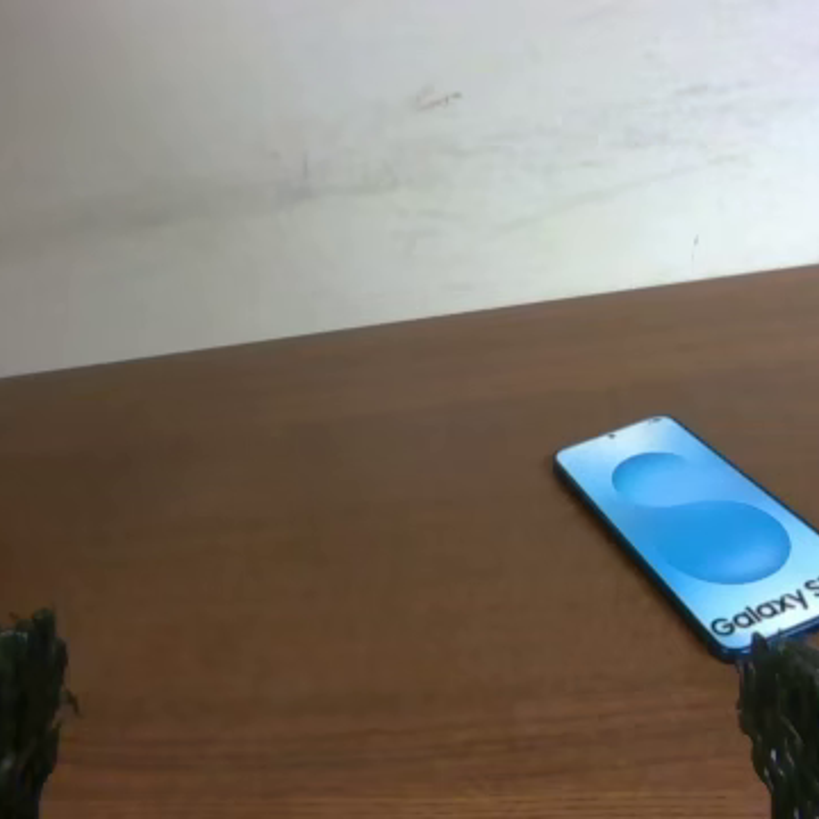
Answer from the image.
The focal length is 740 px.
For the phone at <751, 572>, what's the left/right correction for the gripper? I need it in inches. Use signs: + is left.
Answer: -5.6
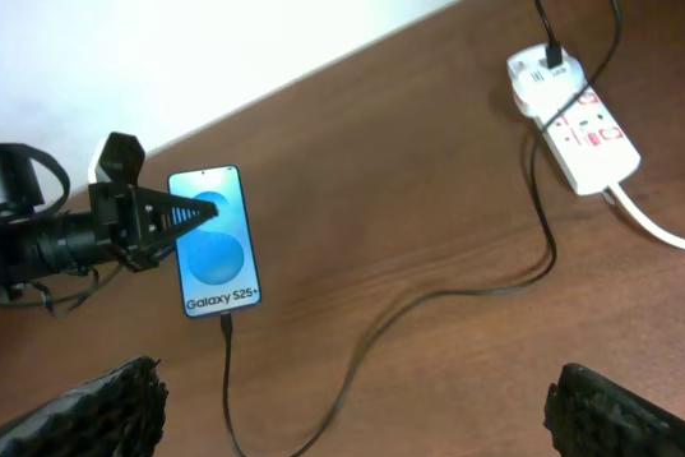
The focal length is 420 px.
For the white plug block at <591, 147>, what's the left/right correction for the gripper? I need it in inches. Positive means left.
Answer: -9.3
